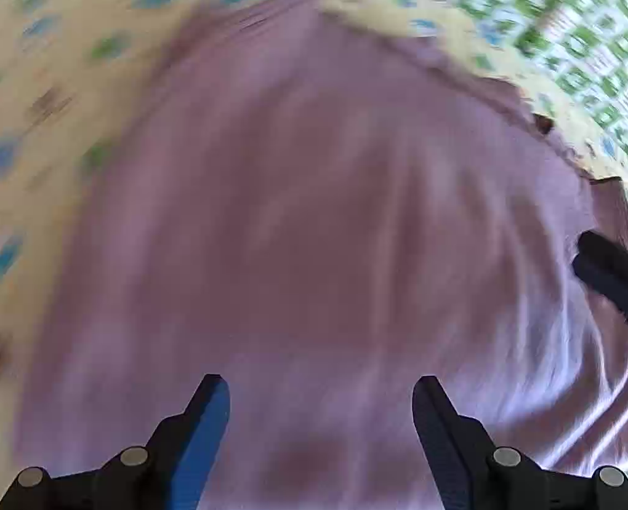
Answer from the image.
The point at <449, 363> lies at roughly 7 inches from the camera.
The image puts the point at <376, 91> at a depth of 9 inches.
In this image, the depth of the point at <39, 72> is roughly 7 inches.
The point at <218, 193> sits 7 inches from the camera.
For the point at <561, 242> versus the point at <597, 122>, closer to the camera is the point at <561, 242>.
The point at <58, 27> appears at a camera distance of 7 inches.
